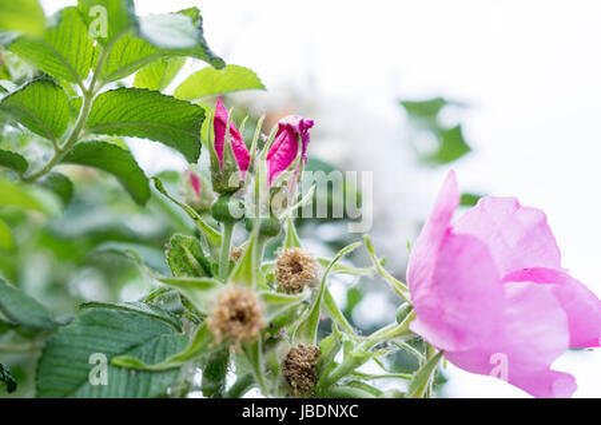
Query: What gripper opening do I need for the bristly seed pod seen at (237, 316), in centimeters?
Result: 1.3 centimeters.
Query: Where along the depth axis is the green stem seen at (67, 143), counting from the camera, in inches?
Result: 10.3 inches.
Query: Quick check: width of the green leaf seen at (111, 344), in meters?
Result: 0.019 meters.
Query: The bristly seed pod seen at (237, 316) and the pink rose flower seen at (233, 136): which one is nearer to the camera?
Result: The bristly seed pod.
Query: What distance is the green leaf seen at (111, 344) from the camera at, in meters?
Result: 0.219 meters.
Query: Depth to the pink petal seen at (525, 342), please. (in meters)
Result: 0.216 meters.
